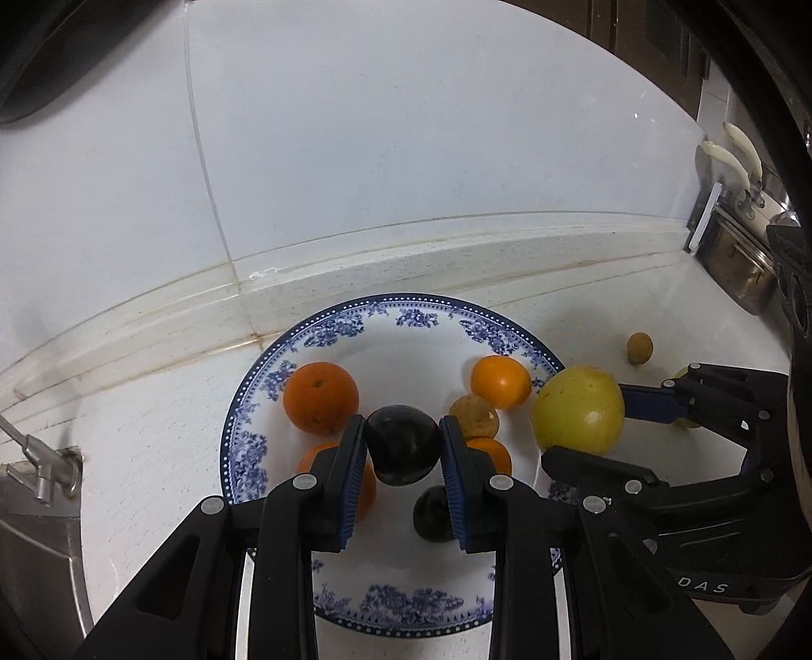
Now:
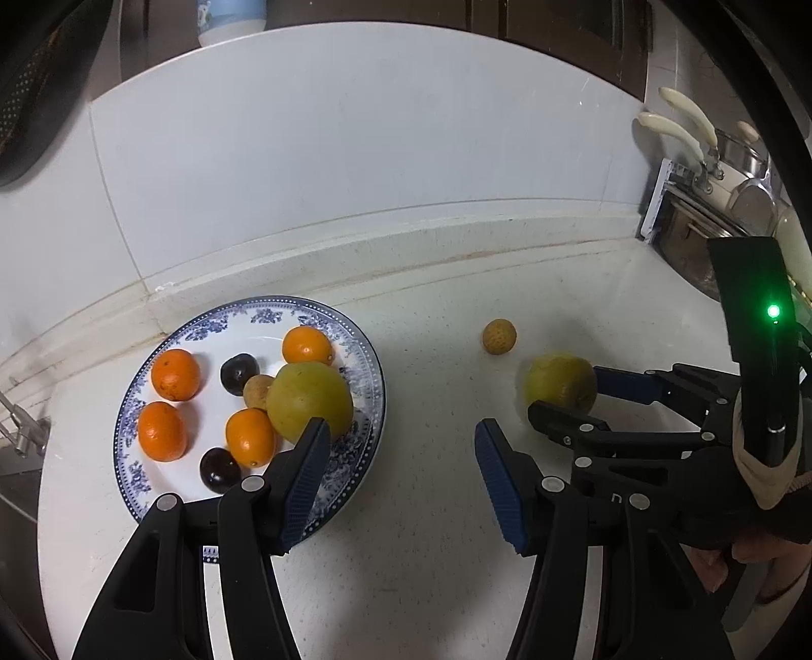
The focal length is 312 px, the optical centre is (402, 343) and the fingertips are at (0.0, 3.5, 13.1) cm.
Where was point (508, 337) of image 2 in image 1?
[649, 349]
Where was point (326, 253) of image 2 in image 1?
[476, 250]
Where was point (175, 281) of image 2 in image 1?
[281, 267]
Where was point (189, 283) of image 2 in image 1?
[304, 270]
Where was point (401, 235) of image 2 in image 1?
[540, 239]
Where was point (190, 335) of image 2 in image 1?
[310, 340]
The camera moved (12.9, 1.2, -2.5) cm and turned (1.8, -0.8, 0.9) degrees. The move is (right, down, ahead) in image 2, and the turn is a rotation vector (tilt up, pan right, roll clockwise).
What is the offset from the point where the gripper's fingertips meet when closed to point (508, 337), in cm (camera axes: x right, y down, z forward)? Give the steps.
In image 1: (649, 349)
Lens distortion: too large to triangulate
Estimated depth ≈ 21.7 cm
Right of the camera ≈ 7.7 cm
Down from the camera ≈ -0.4 cm
Offset = (right, down, depth) - fingertips = (7.7, -0.4, 21.7) - (0.0, 3.5, 13.1) = (7.7, -3.9, 8.6) cm
Between the fingers? no
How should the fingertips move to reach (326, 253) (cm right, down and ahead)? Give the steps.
In image 1: (476, 250)
Lens distortion: small
Corrected for the turn = (476, 250) rotated by (-1.8, 0.8, -0.9) degrees = (479, 259)
Parallax in x = 479 - 326 = 153 px
Pixels from centre = 479 - 402 = 77 px
Depth = (focal length × move right - pixels from centre × move ahead) / parallax = (312 × 12.9 - 77 × (-2.5)) / 153 = (4024.8 - (-192.5)) / 153 = 4217.3 / 153 = 27.6 cm
Right of the camera ≈ -7.0 cm
Down from the camera ≈ -8.4 cm
Offset = (right, down, depth) - fingertips = (-7.0, -8.4, 27.6) - (0.0, 3.5, 13.1) = (-7.0, -11.9, 14.5) cm
Between the fingers? no
